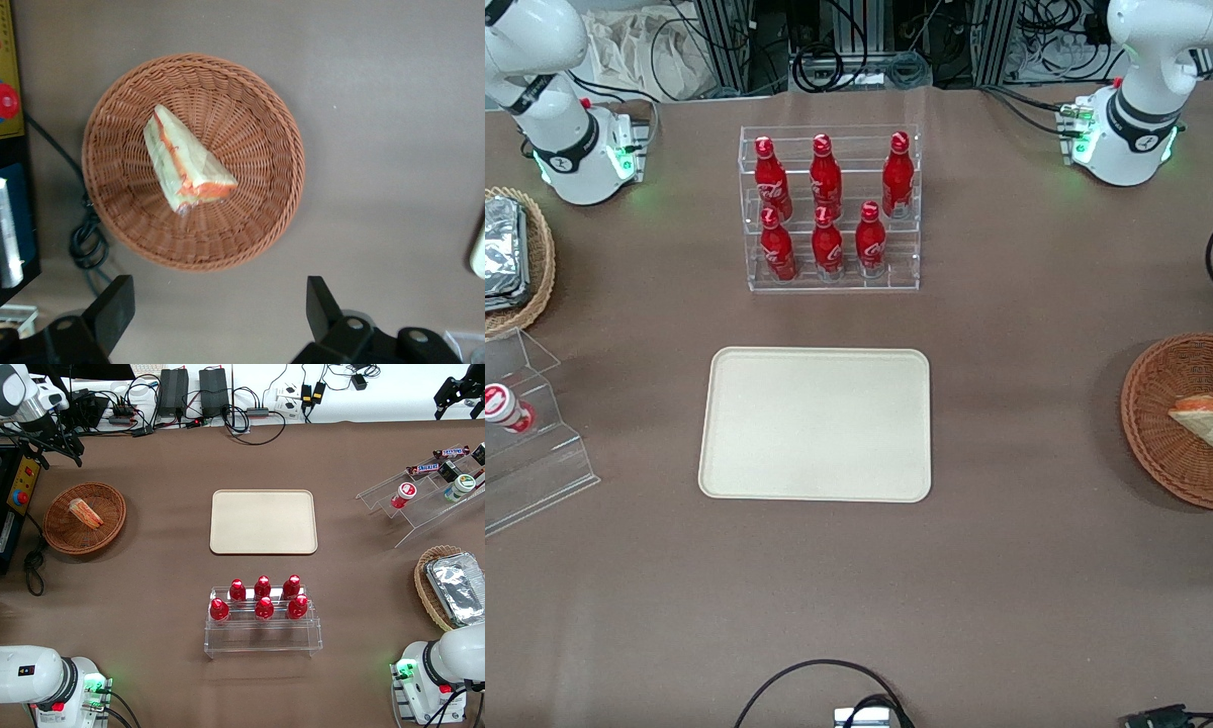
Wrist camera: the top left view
Would you mind estimating how wide the round reddish-brown basket @ (258, 114) is? Answer in centimetres.
The round reddish-brown basket @ (258, 114): about 29.1 centimeters.
For the sandwich @ (185, 163) and the round reddish-brown basket @ (258, 114), whose distance to the camera is larger?
The round reddish-brown basket is more distant.
Let me check the distance from the round reddish-brown basket @ (258, 114) to the sandwich @ (185, 163). Answer in centimetres.
It's about 12.9 centimeters.
